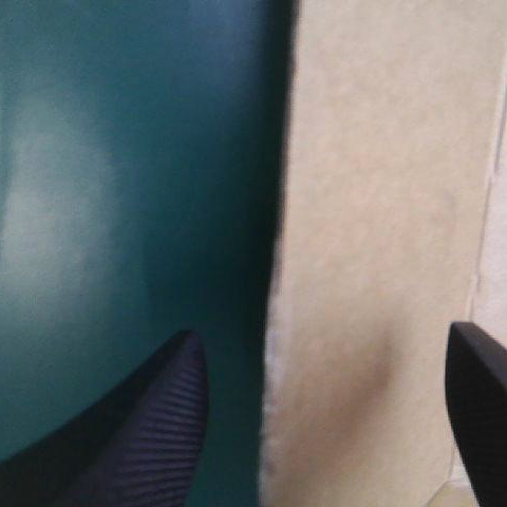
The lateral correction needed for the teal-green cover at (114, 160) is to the left.
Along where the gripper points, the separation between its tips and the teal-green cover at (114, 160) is 49mm.
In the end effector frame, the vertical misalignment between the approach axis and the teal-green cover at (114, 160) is 36mm up.
